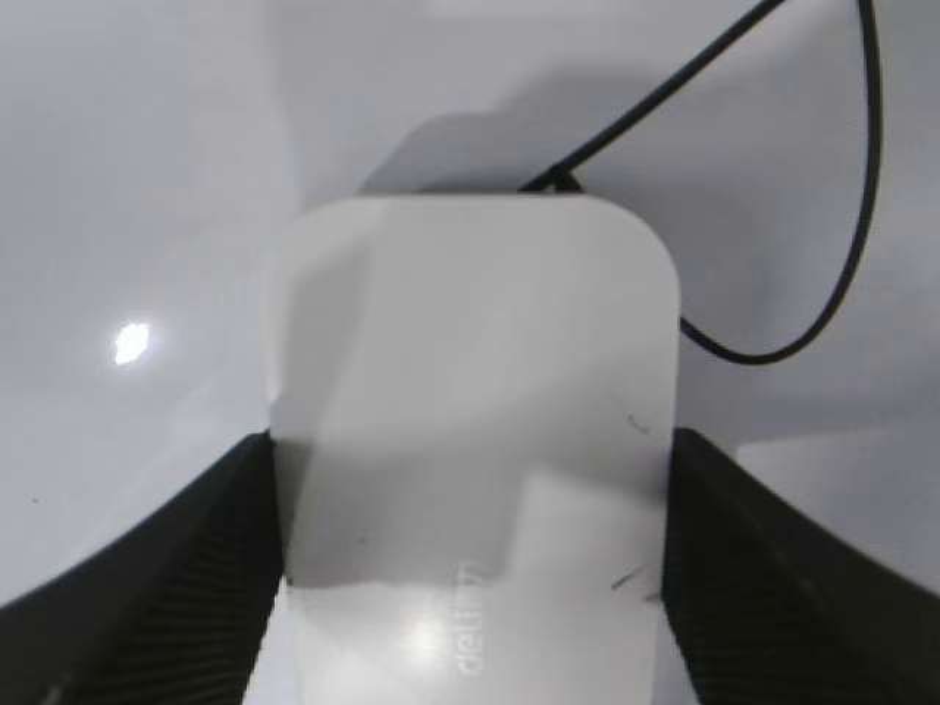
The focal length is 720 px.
<question>The thin black marker stroke: does the gripper go up or down in its camera picture to point straight at it? Use a full sentence.</question>
<answer>Pointing the TCP at the thin black marker stroke means moving it in the image up.</answer>
<question>Lateral offset, tool tip to the thin black marker stroke (inches)? Use a full sentence.</question>
<answer>The off-center distance of the thin black marker stroke from the gripper centerline is 2.8 in to the right.</answer>
<question>What's the distance from the claw tips to the white rounded-rectangular plastic eraser (inches)? Use a full sentence.</question>
<answer>The separation between the fingertips and the white rounded-rectangular plastic eraser measures 0.6 in.</answer>
<question>How much more forward travel do the fingers need to be level with the thin black marker stroke (inches)? Use a full sentence.</question>
<answer>Measured along the approach axis, the fingertips are short of the thin black marker stroke by 0.9 in.</answer>
